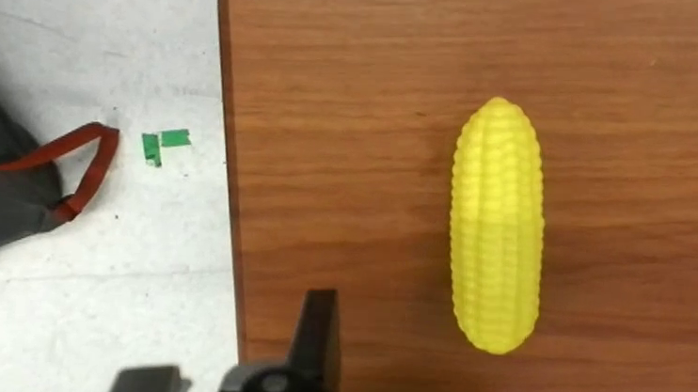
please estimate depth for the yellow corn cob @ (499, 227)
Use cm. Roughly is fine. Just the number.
22

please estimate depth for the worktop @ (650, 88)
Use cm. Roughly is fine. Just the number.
25

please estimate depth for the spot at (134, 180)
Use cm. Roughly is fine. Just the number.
106

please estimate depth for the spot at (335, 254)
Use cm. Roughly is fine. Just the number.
28

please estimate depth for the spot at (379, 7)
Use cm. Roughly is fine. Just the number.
26

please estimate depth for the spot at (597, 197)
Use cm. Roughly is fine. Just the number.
26

